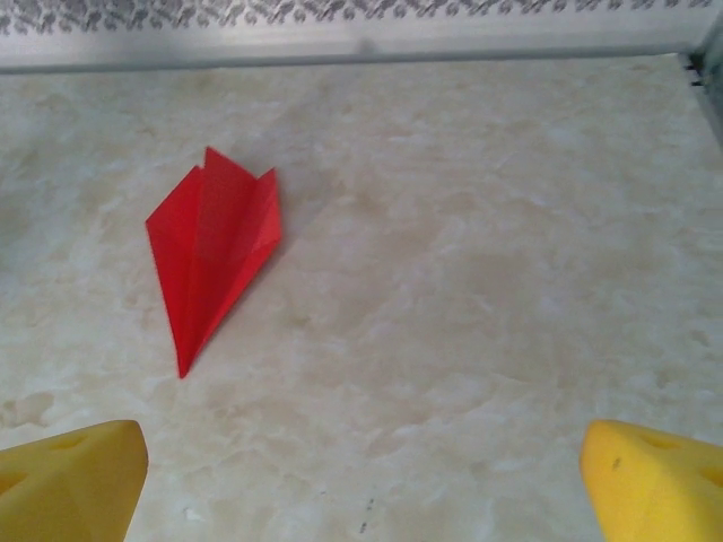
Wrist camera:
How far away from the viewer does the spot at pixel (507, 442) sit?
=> The spot at pixel (507, 442) sits about 30.1 cm away.
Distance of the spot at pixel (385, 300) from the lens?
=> Its depth is about 36.4 cm.
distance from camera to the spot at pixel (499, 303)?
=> The camera is 35.6 cm from the spot at pixel (499, 303).
